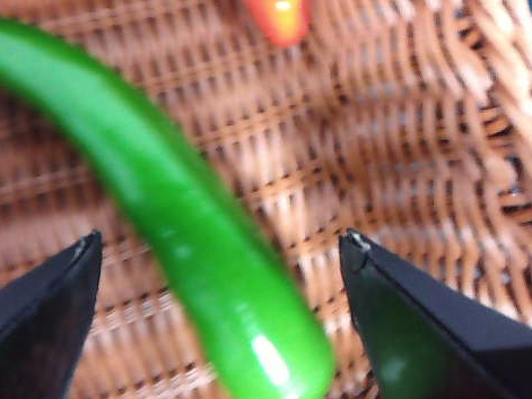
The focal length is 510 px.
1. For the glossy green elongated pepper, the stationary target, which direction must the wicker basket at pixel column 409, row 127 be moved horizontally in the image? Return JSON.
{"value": "left"}
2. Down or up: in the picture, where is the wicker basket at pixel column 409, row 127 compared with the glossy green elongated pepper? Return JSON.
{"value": "up"}
